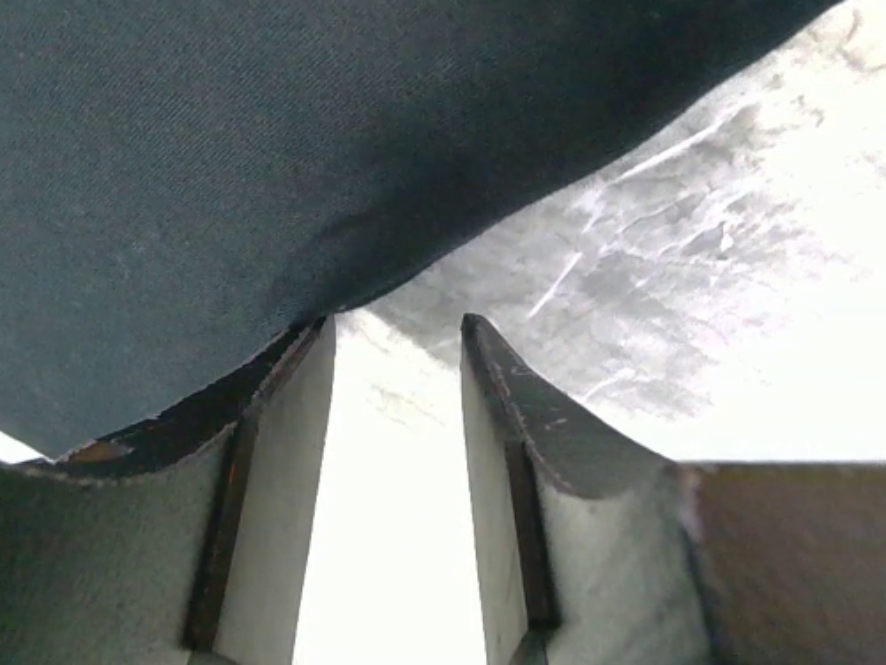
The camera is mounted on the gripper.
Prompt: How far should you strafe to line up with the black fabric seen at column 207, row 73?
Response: Left by 3.3 cm.

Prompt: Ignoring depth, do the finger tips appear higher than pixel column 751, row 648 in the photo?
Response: Yes.

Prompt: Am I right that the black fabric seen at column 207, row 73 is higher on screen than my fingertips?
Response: Yes.

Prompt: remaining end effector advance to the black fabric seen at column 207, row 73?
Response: Approximately 1.9 cm.

